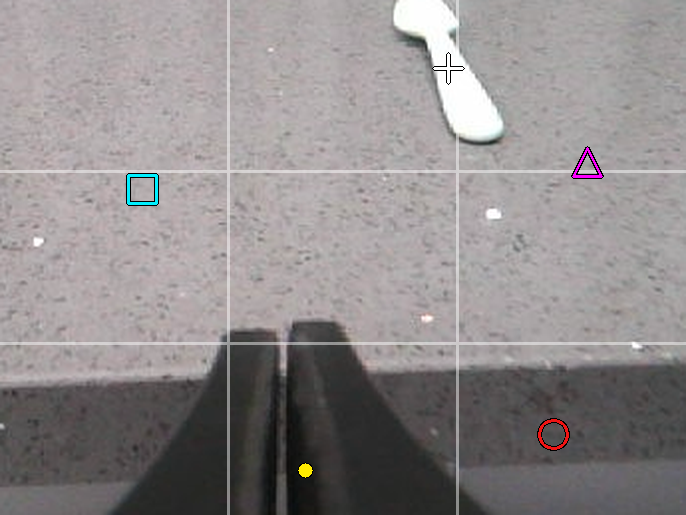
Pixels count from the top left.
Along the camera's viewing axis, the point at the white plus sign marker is 18 inches out.
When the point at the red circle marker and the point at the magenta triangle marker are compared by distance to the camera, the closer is the point at the red circle marker.
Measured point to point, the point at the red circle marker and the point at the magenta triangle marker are 5 inches apart.
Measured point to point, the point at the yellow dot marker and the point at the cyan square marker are 11 inches apart.
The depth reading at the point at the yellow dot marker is 4 inches.
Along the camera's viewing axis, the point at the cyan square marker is 14 inches out.
